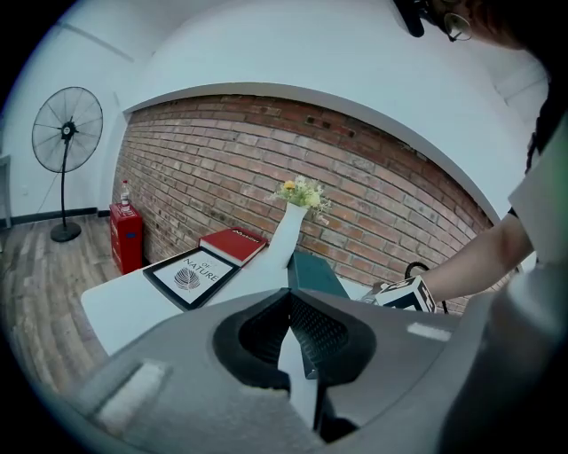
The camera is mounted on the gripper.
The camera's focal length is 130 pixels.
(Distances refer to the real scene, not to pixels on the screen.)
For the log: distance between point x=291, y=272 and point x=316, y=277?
8.2 centimetres.
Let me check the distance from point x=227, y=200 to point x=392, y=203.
78.1 centimetres.
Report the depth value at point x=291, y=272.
41.4 centimetres.
